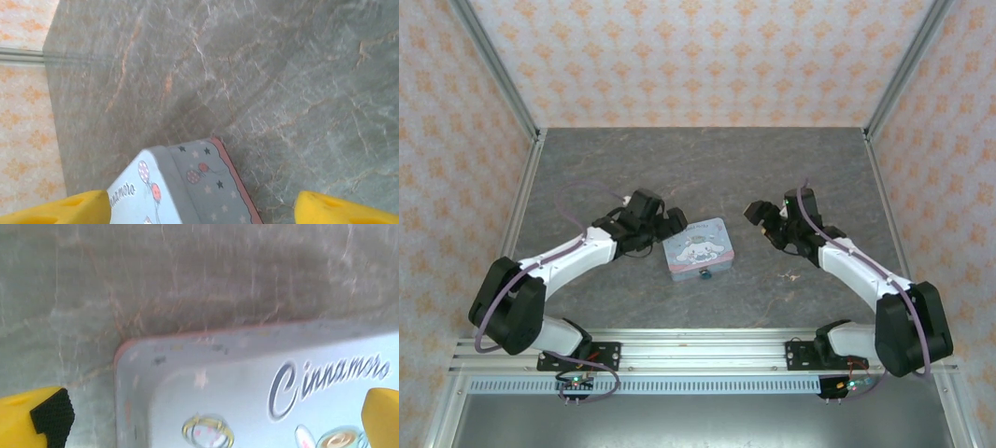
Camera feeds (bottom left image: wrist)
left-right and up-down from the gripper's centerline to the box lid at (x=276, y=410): Right by 2.5cm, down by 2.4cm.
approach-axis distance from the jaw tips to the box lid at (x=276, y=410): 1.8cm.
